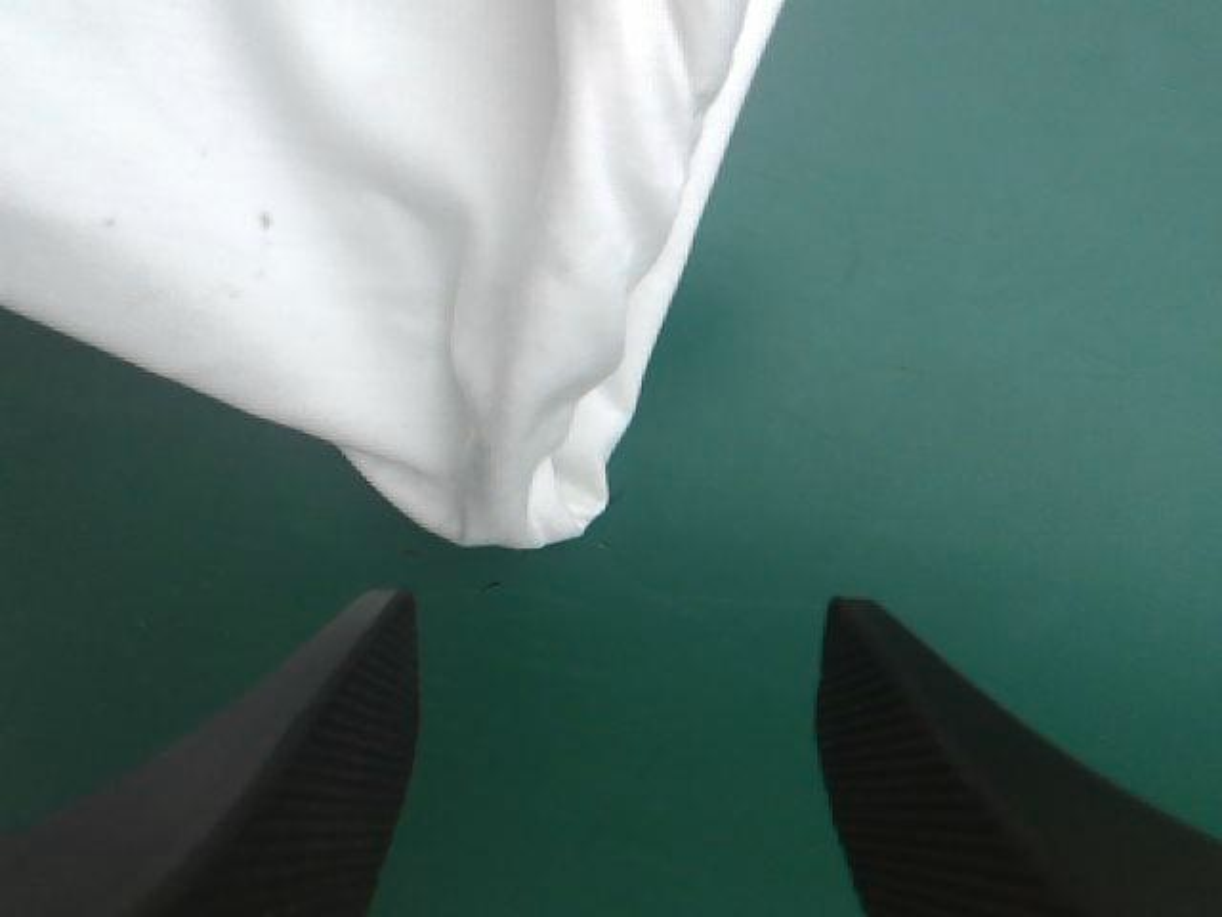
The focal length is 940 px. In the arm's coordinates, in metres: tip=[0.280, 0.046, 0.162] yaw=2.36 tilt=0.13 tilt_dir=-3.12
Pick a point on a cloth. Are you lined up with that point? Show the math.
Cloth: at (392, 224)
Spot straight below the gripper: (584, 471)
Error right in the picture ≈ -0.039 m
Error up in the picture ≈ 0.049 m
Picture right, in the arm's axes = (cos(yaw), sin(yaw)) = (cos(2.36), sin(2.36)) = (-0.710, 0.704)
Picture up, in the arm's axes = (-sin(yaw), cos(yaw)) = (-0.704, -0.710)
Move = error right · picture right + error up · picture up = -0.039 · (-0.710, 0.704) + 0.049 · (-0.704, -0.710) = (-0.007, -0.062) m
Goal = tip + move = (0.280, 0.046) + (-0.007, -0.062) = (0.273, -0.016) m
Length of the move = √((-0.007)² + (-0.062)²) = 0.062 m
Lined up (within 0.02 m)? 0.062 ≥ 0.02, so no
